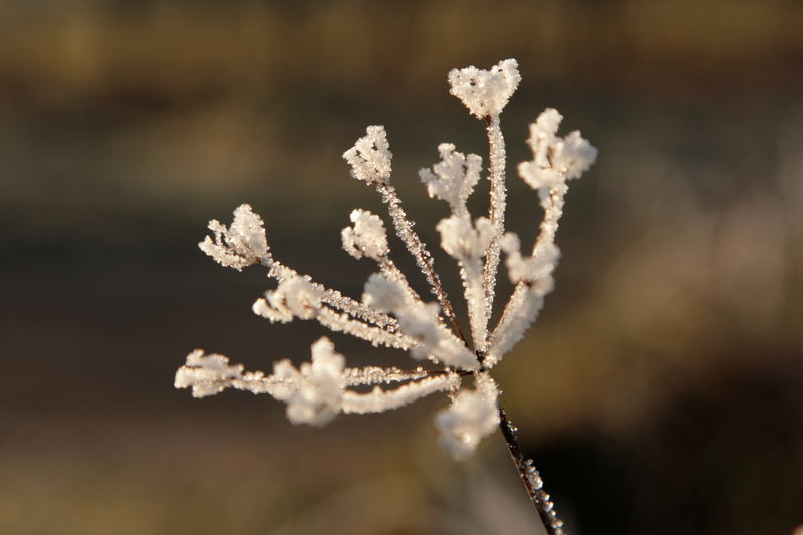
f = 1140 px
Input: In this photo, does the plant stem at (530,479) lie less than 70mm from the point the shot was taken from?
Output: No
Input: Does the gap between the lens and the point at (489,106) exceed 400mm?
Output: No
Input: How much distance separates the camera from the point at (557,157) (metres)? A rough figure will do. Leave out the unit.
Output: 0.17
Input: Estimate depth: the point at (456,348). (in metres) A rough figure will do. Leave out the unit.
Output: 0.16
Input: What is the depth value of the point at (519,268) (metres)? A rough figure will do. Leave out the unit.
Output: 0.16
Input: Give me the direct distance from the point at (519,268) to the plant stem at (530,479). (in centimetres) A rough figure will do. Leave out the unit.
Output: 3
